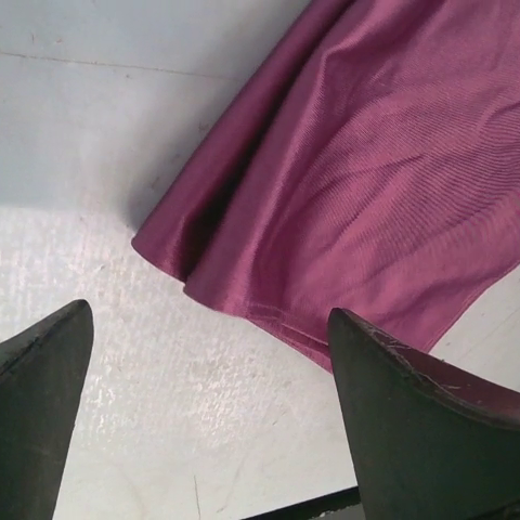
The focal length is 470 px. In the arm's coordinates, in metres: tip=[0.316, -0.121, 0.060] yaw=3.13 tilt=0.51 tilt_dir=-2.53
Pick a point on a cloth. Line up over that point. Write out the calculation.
Cloth: pixel (436, 124)
Where the gripper would land: (168, 258)
Error right in the image ~ 0.140 m
Error up in the image ~ 0.031 m
Image right, in the arm's axes = (cos(yaw), sin(yaw)) = (cos(3.13), sin(3.13)) = (-1.000, 0.012)
Image up, in the arm's axes = (-sin(yaw), cos(yaw)) = (-0.012, -1.000)
Move = error right * image right + error up * image up = 0.140 * (-1.000, 0.012) + 0.031 * (-0.012, -1.000) = (-0.140, -0.029) m
Goal = tip + move = (0.316, -0.121) + (-0.140, -0.029) = (0.176, -0.150) m
Distance to move = sqrt((-0.140)**2 + (-0.029)**2) = 0.143 m
Lined up already (within 0.02 m)? 0.143 >= 0.02, so no
